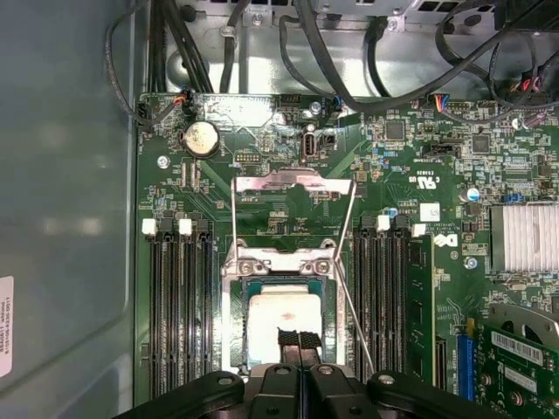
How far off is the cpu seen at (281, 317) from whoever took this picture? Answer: 202 millimetres
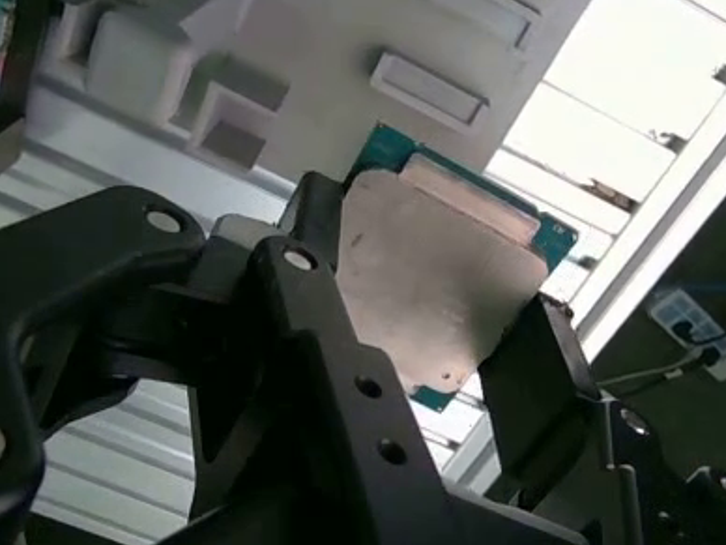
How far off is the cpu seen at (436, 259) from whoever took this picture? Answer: 147 millimetres
